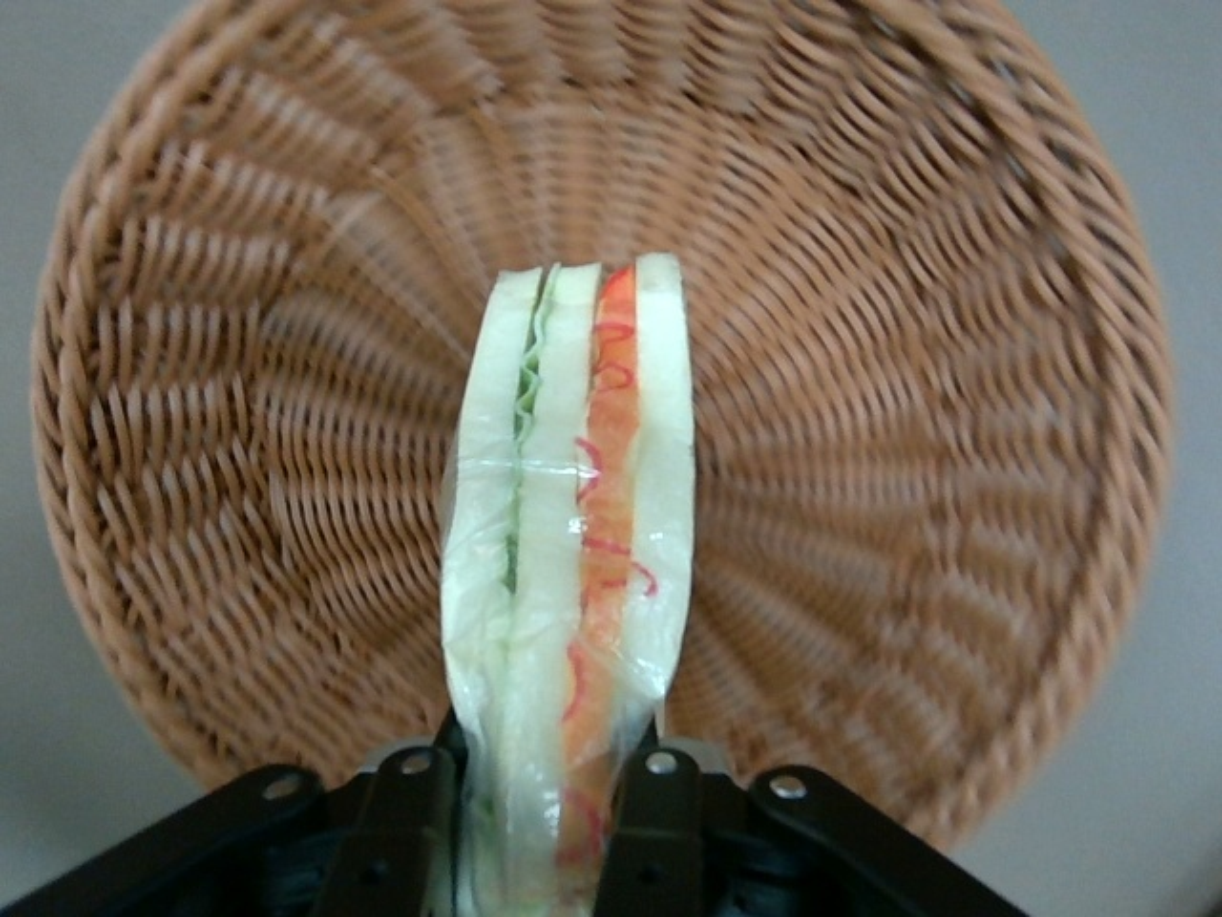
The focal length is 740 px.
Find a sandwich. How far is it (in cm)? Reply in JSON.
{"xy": [569, 575], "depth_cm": 13.6}
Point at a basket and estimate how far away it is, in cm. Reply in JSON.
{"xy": [917, 423], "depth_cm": 22.6}
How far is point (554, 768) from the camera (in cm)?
12.6
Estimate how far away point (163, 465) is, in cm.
21.6
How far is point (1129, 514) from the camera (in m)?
0.184
